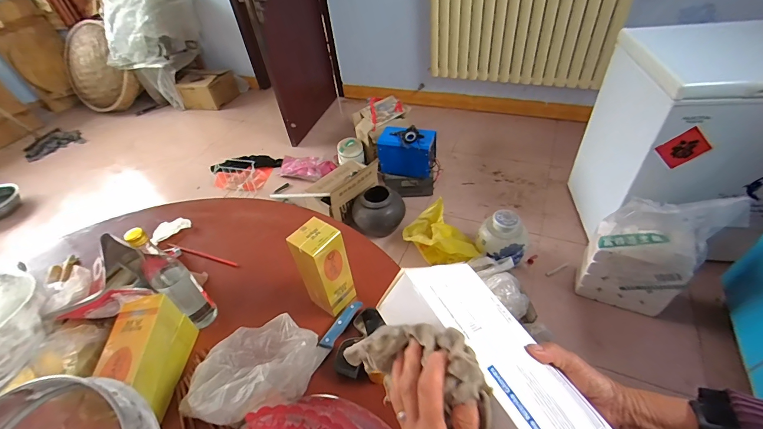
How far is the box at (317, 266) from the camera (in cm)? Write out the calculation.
Endpoints: (306, 221), (344, 308)
Actual size ~ 18.8 cm
Size in the image = sqrt((344 - 306)**2 + (308 - 221)**2) = 95 px
Focal length ~ 350 px
Depth = focal length * actual size / size in the image = 350 * 18.8 / 95 = 69.3 cm
